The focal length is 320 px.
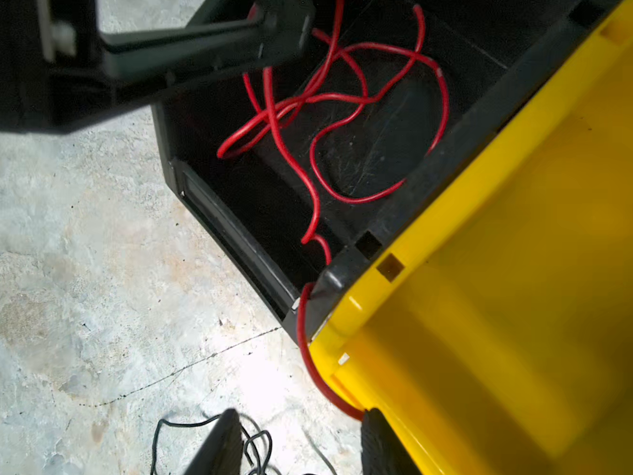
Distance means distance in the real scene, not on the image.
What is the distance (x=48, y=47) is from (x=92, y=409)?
0.238 meters

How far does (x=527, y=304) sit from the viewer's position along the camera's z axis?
0.526ft

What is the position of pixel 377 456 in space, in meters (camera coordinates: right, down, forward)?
(0.015, 0.051, 0.080)

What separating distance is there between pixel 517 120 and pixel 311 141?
116mm

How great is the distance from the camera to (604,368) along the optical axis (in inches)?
5.93

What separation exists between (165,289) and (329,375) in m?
0.131

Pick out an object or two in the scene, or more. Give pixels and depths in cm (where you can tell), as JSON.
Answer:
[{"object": "tangled black cable", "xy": [260, 461]}, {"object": "yellow bin", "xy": [572, 208], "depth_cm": 16.0}, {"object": "red cable", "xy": [303, 337]}]

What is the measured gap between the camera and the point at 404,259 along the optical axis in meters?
0.102

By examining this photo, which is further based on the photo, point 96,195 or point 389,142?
point 96,195

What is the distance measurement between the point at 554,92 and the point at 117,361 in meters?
0.267

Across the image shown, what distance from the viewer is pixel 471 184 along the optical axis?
0.328 ft

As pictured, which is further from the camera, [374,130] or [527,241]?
[374,130]

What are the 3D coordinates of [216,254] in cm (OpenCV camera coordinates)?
(-6.6, 1.1, 20.7)

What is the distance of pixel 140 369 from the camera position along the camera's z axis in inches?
8.29

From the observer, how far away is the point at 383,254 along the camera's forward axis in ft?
0.340

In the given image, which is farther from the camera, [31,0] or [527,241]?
[527,241]

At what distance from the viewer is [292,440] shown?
0.598ft

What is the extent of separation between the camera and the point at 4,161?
264mm
